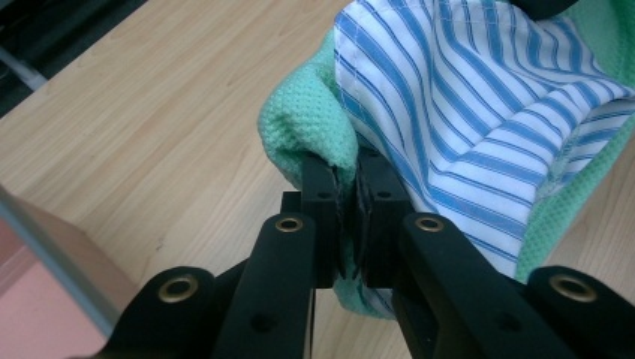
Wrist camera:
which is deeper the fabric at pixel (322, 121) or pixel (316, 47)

pixel (316, 47)

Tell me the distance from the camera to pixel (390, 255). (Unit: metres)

0.082 meters

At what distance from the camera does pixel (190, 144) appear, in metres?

0.282 meters

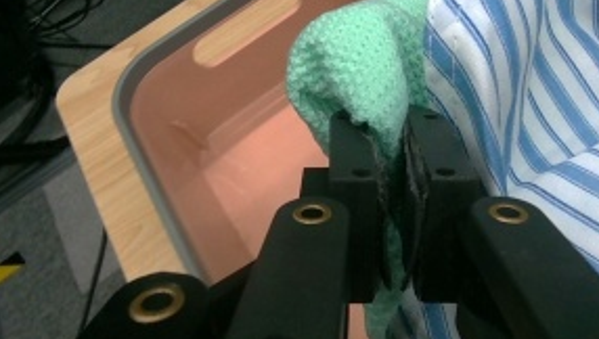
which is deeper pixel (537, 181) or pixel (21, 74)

pixel (21, 74)

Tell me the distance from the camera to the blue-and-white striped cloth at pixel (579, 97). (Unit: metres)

0.097 meters

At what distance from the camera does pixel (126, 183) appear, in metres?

0.359 meters

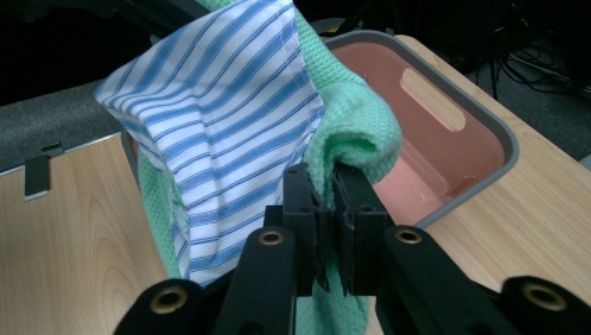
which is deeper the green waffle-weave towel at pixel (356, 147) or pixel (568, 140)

pixel (568, 140)

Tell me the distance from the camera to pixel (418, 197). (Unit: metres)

0.299 meters

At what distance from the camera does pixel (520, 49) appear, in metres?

1.560 meters

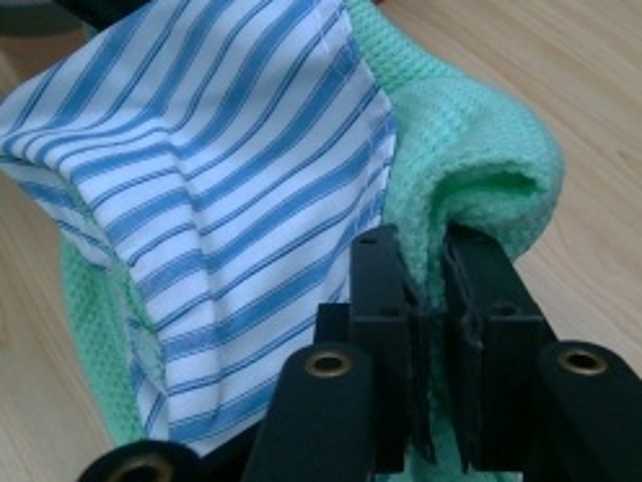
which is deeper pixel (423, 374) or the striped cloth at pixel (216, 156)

the striped cloth at pixel (216, 156)

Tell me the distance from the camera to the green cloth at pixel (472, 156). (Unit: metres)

0.093 meters

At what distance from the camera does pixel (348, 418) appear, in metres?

0.060 meters

